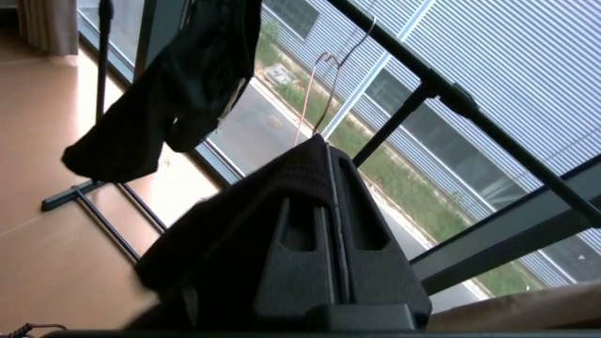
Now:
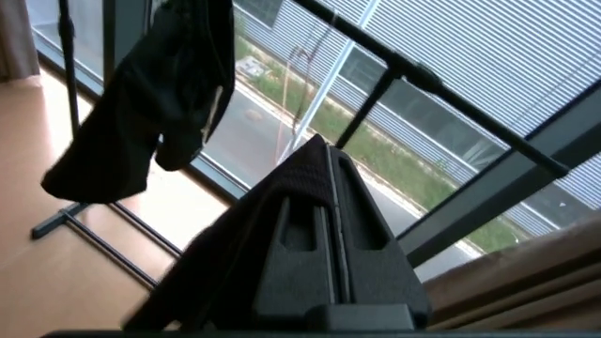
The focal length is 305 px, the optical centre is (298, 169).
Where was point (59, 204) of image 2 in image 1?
[73, 180]
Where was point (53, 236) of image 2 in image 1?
[61, 210]
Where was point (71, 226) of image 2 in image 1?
[80, 204]
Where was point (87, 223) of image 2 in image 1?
[96, 204]
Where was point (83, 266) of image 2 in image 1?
[84, 245]
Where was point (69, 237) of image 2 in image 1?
[77, 213]
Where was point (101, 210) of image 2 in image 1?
[113, 193]
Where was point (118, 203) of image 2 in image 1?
[129, 188]
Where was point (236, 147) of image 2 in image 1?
[252, 150]
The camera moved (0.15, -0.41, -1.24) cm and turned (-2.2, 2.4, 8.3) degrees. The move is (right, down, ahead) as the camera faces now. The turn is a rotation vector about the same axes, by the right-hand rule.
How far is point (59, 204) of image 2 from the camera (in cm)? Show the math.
Same point in image 1: (73, 180)
Lens distortion: small
With the camera's turn undone = (73, 180) rotated by (2.2, -2.4, -8.3) degrees = (57, 203)
Disparity in x = 57 - 59 = -2 px, too small to triangulate
Depth by eye ≈ 120.6 cm
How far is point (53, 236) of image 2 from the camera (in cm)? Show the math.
Same point in image 1: (61, 210)
Lens distortion: small
With the camera's turn undone = (61, 210) rotated by (2.2, -2.4, -8.3) degrees = (49, 235)
Disparity in x = 49 - 53 = -4 px, too small to triangulate
Depth by eye ≈ 113.2 cm
